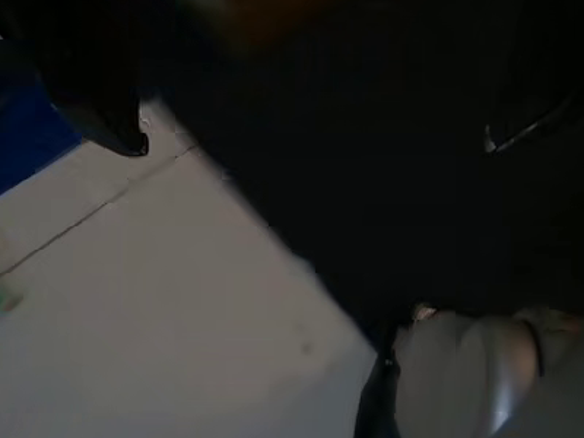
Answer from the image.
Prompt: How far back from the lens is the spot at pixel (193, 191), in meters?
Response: 0.687 meters

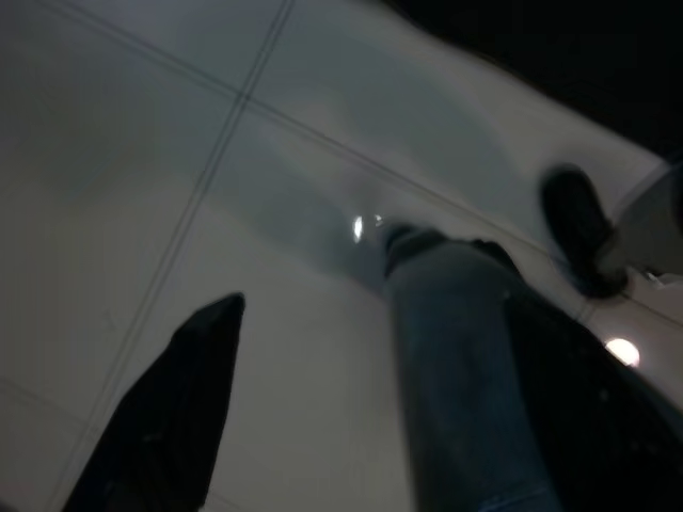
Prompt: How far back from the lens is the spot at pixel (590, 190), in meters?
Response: 0.578 meters

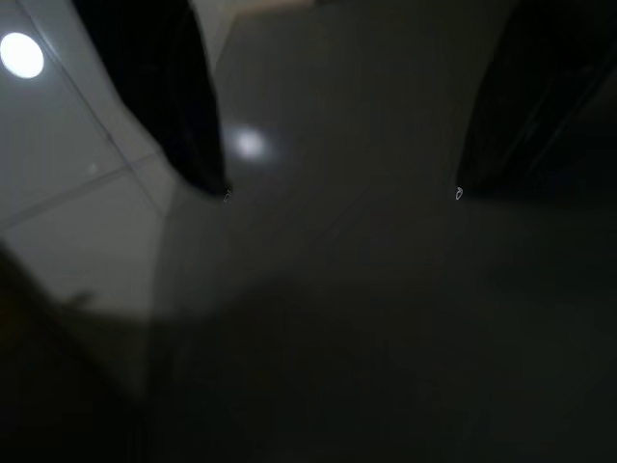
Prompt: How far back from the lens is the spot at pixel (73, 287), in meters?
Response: 0.824 meters

